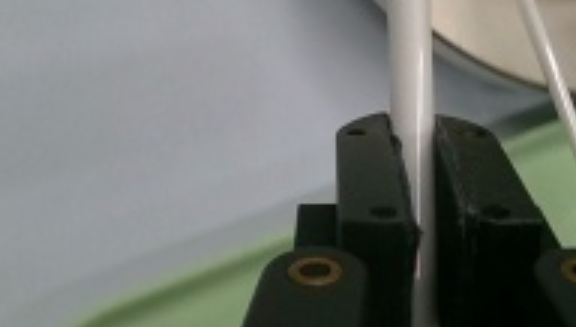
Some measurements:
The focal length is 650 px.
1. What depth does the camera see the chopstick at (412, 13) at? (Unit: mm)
Around 116 mm
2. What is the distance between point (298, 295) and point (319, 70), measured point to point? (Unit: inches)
Around 6.1 in
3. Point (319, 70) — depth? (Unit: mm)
Around 218 mm
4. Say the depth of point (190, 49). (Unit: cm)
Around 21.0 cm
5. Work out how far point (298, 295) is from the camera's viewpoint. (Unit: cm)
Around 7.0 cm
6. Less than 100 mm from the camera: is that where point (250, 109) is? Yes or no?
No
